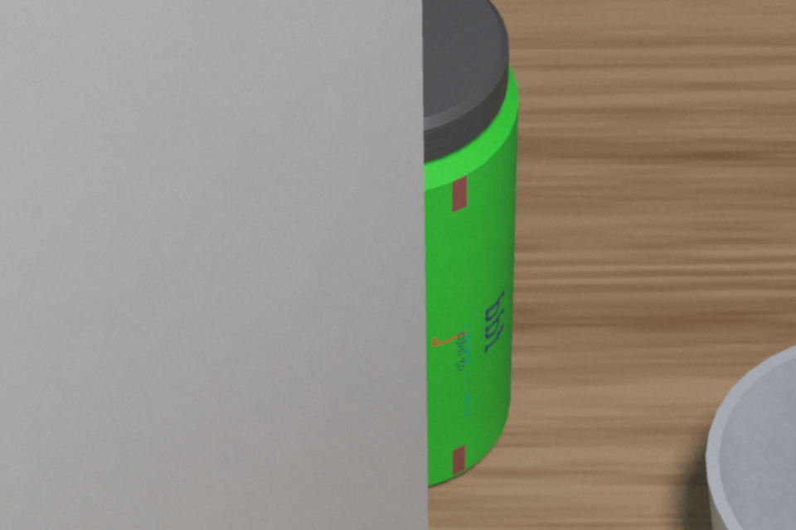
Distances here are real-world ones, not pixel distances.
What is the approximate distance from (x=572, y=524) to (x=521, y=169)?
0.432 ft

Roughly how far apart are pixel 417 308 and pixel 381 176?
0.186 feet

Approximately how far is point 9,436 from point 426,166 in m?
0.165

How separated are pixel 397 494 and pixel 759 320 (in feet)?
0.502

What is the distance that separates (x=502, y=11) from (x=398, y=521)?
0.768 ft

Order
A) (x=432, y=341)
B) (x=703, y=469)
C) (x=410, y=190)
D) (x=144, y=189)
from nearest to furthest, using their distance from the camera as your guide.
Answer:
(x=144, y=189)
(x=410, y=190)
(x=432, y=341)
(x=703, y=469)

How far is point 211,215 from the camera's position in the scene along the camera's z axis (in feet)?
1.739

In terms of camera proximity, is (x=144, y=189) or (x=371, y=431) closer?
(x=144, y=189)

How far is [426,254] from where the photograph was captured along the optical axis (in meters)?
0.660

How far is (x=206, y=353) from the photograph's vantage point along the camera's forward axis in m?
0.557

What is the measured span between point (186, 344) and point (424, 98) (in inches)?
4.47

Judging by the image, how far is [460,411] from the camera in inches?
28.17

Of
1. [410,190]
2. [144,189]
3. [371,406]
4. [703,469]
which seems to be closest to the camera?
[144,189]

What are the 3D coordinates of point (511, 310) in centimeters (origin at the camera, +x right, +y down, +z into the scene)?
(3.0, 1.2, 71.5)

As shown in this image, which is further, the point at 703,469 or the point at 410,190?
the point at 703,469

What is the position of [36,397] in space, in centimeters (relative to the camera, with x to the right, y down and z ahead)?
(-6.8, 2.5, 51.1)

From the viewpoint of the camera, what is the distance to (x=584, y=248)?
0.797 m

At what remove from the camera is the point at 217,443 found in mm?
581

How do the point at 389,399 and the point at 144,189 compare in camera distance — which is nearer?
the point at 144,189

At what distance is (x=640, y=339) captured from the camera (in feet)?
2.539

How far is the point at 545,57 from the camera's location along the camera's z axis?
848 millimetres

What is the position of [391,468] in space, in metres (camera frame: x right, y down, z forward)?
(-0.002, 0.050, 0.663)

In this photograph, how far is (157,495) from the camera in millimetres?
570
